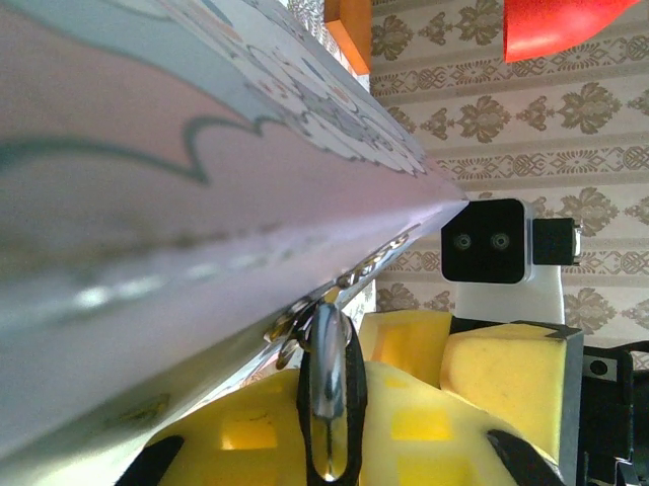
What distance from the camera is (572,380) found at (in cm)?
12.0

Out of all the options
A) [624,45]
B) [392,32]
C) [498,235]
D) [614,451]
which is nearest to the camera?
[614,451]

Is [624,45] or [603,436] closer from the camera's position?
[603,436]

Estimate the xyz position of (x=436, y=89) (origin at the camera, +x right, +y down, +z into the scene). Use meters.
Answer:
(0.165, -0.234, 0.597)

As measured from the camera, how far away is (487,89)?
57.1 cm

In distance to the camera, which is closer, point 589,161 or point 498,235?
point 498,235

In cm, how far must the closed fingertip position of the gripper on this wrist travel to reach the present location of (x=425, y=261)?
54.7

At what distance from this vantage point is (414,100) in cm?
61.1

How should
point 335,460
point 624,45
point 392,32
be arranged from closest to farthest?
point 335,460, point 624,45, point 392,32

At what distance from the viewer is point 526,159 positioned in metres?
0.560

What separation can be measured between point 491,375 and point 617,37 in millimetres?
597

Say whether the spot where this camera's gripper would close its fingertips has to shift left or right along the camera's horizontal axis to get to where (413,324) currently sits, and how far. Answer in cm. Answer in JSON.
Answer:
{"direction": "right", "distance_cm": 2.9}

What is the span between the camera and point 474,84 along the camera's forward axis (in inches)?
22.71

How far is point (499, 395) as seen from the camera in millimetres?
112

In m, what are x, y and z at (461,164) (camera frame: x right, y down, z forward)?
(0.201, -0.119, 0.593)

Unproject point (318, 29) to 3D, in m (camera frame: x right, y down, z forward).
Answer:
(-0.009, -0.216, 0.396)

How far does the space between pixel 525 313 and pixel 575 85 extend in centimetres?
49.0

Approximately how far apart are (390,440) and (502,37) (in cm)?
63.9

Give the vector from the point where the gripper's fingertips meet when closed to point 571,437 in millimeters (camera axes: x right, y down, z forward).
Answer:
(73, 25, 26)

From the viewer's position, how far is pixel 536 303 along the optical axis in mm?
183

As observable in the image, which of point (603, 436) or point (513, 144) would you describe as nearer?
point (603, 436)

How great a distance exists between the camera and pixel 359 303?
52.3 centimetres

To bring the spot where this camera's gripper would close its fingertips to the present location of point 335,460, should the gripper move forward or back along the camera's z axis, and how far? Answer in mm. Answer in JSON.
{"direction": "back", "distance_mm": 28}

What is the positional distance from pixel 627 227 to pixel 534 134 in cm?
17.5

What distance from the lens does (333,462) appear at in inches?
2.57
